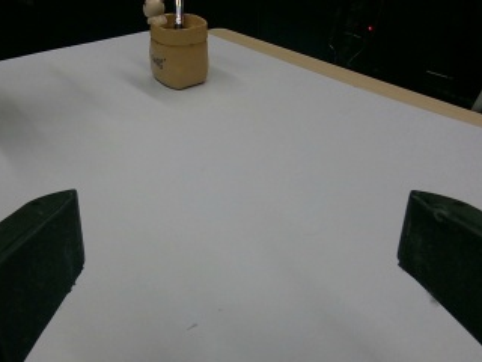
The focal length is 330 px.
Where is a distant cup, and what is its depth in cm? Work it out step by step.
Location: (179, 50)
Edge pixels: (178, 29), (178, 88)
Size in the image = 88 − 29 = 59 px
Actual size ≈ 7.1 cm
Distance = focal length × actual size / size in the image = 330 × 7.1 / 59 = 39.7 cm
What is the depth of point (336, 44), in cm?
174.2
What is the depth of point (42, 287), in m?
0.070
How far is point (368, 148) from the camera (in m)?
0.328
